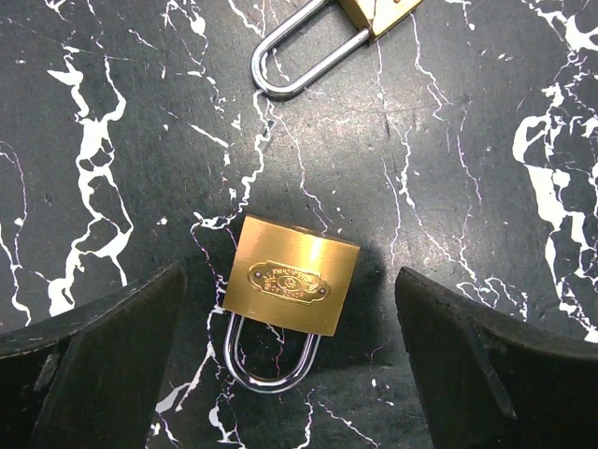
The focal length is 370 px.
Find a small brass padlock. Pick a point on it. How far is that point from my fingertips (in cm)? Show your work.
Where the fingertips would meet: at (287, 273), depth: about 14.9 cm
Small brass padlock: at (291, 273), depth: about 14.3 cm
Forward = object depth - fingertip depth = 14.3 - 14.9 = -0.6 cm
Right of the fingertips: about 0.2 cm
Down from the fingertips: about -0.1 cm
Straight-line distance = sqrt(forward^2 + right^2 + down^2) = sqrt((-0.6)^2 + 0.2^2 + (-0.1)^2) = 0.6 cm
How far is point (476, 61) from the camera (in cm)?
15.3
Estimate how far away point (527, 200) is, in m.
0.161
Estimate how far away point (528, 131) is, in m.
0.157
